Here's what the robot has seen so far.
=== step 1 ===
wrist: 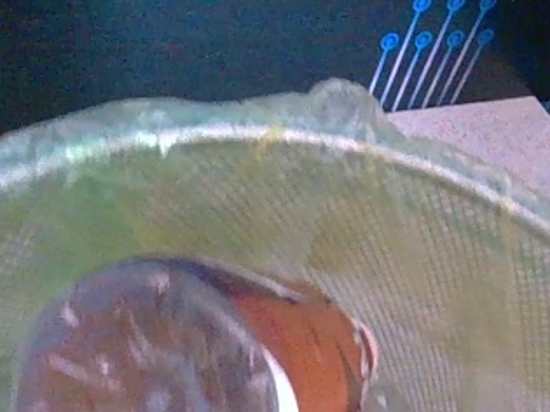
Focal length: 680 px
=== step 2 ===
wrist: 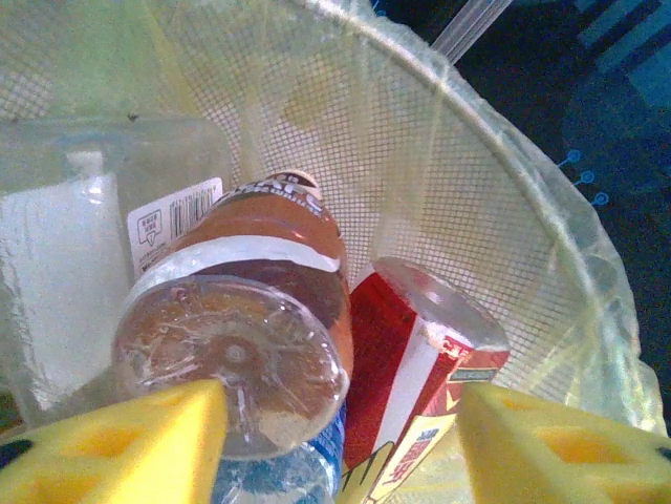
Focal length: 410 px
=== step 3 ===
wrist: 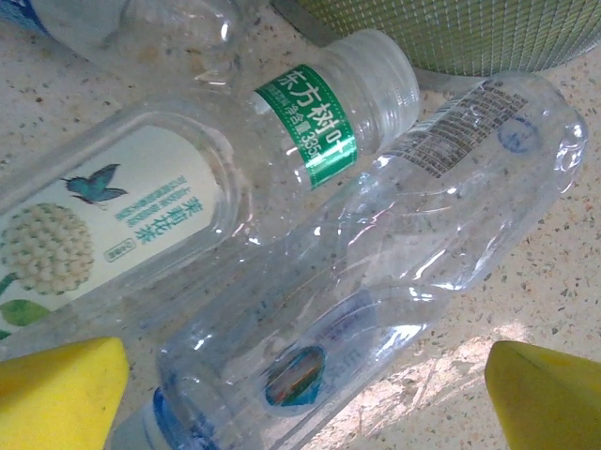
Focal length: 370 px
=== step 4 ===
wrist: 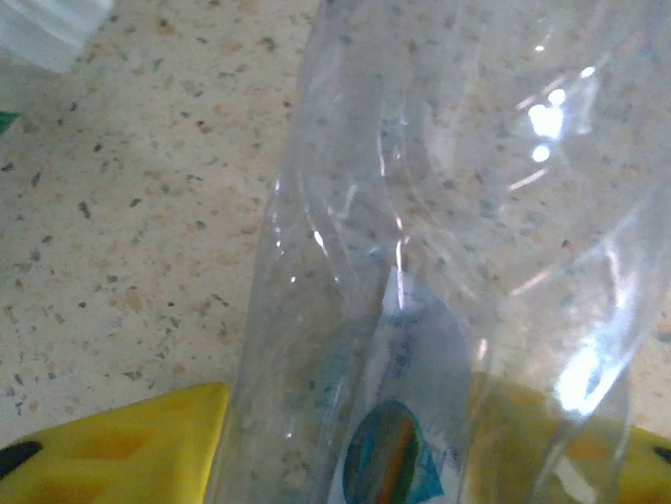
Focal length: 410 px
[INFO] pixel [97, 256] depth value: 9.7 cm.
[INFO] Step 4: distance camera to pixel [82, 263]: 9.7 cm.
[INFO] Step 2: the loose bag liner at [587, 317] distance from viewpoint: 16.4 cm.
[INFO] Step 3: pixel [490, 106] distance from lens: 12.5 cm.
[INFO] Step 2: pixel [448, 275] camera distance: 22.2 cm.
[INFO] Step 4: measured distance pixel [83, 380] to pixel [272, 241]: 5.8 cm.
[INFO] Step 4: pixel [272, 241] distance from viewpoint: 9.3 cm.
